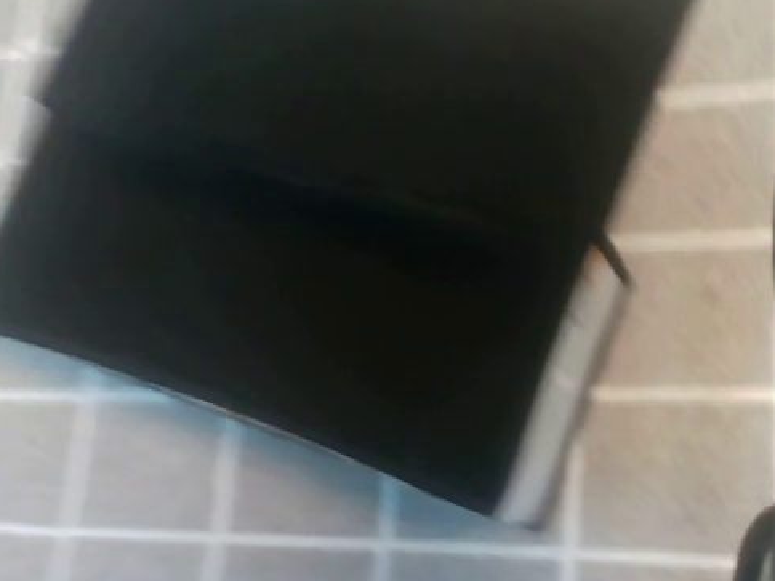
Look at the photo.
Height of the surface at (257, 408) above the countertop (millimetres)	35
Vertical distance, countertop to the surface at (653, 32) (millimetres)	37
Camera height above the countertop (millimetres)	230
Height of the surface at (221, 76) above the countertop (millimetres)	38
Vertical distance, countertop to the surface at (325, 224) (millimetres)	36
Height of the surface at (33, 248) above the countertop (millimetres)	36
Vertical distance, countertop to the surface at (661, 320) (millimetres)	0
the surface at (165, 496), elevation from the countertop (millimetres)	0
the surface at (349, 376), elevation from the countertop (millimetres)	35
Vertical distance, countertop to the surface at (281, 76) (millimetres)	38
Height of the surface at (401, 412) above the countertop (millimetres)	35
